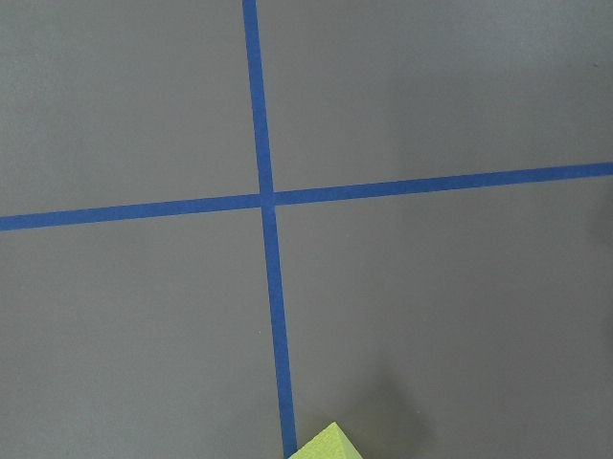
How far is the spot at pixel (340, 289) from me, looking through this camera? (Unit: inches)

About 12.6 inches.

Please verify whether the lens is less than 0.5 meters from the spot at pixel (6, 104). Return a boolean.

True

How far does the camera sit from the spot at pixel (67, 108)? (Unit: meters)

About 0.321 meters.

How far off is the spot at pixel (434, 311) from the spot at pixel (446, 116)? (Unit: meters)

About 0.145 meters.

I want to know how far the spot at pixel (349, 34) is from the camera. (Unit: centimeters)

About 33.1 centimeters.

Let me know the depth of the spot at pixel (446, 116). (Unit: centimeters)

About 33.1 centimeters.

